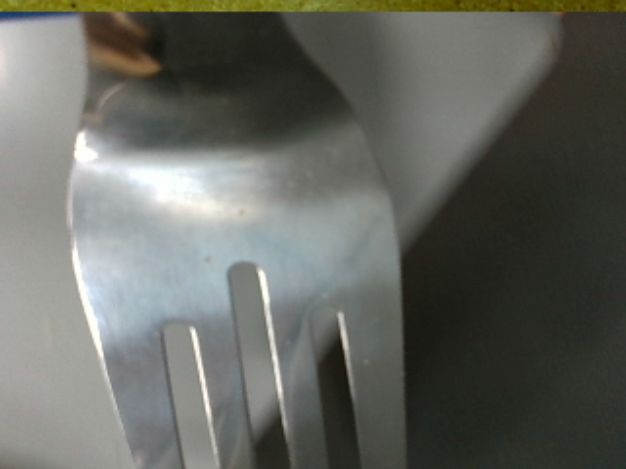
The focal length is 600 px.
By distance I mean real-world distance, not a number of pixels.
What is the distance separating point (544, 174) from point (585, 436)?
14.4 centimetres

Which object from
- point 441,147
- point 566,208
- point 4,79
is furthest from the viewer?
point 566,208

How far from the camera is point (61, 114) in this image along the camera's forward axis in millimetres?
119

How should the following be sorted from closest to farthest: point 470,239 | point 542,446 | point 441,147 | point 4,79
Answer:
point 4,79, point 441,147, point 542,446, point 470,239

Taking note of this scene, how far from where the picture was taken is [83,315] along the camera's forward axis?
0.143 metres

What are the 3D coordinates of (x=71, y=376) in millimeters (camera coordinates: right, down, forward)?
(-63, 36, 151)

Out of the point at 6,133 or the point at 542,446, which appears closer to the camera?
the point at 6,133

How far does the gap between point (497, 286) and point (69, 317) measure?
242mm

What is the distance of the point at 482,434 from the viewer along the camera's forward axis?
0.294 meters

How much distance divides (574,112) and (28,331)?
30.4 centimetres

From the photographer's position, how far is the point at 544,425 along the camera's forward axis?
27.3 centimetres

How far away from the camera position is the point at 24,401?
151mm

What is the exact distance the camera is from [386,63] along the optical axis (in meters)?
0.131

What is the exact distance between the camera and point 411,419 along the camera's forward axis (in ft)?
1.078

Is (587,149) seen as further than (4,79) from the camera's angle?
Yes

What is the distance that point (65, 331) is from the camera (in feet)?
0.471

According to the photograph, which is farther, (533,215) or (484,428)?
(533,215)

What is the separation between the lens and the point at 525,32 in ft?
0.447

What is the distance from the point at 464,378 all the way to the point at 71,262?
235 millimetres

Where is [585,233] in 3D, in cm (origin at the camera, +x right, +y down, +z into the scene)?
(13.1, 0.1, 30.0)

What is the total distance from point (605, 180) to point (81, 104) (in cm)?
26.6

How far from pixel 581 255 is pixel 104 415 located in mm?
233

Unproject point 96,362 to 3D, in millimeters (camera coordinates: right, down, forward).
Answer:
(-56, 33, 151)
